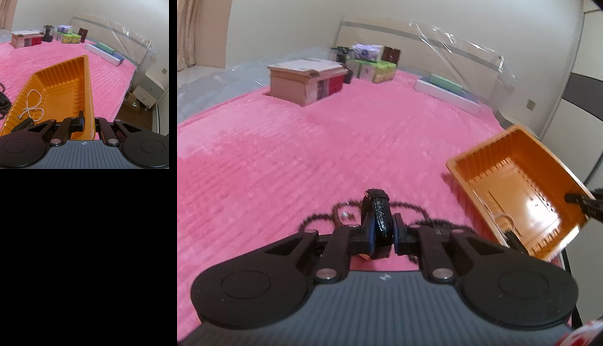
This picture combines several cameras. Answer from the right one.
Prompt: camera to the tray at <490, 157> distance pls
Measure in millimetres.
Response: 390 mm

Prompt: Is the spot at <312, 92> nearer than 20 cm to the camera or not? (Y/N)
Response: N

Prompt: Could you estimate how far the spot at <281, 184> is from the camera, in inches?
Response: 11 in

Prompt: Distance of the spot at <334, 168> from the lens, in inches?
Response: 13 in

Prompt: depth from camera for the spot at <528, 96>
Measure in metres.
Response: 1.45 m

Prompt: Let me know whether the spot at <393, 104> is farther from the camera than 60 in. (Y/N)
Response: N

